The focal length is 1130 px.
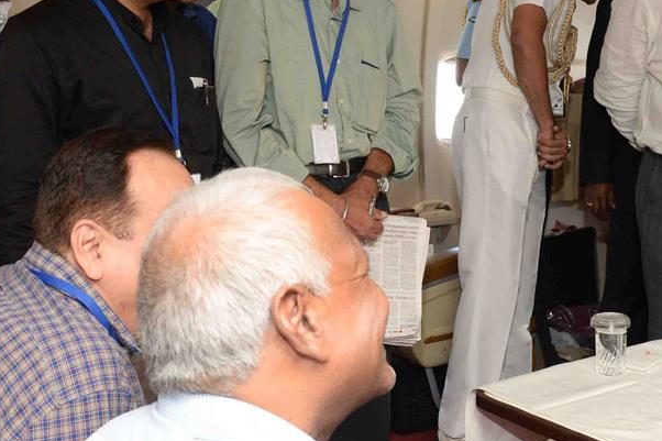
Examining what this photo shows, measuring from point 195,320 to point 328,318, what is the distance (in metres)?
0.14

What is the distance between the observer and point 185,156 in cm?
290

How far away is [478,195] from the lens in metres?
4.08

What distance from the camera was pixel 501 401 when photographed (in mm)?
2987

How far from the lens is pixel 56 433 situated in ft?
5.01

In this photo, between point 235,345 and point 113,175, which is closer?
point 235,345

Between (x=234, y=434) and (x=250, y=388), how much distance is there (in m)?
0.07

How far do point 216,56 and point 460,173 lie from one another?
1349 mm

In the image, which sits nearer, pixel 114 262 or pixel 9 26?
pixel 114 262

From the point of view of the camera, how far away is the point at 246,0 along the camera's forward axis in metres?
3.06

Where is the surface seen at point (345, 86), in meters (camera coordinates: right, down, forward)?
(0.04, -0.38, 3.19)

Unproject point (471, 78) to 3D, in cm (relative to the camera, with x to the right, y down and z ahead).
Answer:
(52, -53, 420)

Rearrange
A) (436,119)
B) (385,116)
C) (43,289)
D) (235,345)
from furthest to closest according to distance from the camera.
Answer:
(436,119) → (385,116) → (43,289) → (235,345)

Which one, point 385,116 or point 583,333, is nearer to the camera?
point 385,116

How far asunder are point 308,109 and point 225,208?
1.90 metres

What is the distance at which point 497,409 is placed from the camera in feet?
9.82

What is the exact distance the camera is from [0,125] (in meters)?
2.66

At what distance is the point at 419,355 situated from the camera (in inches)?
186

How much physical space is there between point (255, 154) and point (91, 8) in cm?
58

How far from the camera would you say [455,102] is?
269 inches

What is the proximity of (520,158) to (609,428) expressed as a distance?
4.89 feet

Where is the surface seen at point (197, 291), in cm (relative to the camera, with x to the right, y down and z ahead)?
(-14, 8, 119)

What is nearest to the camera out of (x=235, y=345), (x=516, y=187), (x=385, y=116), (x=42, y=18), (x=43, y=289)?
(x=235, y=345)
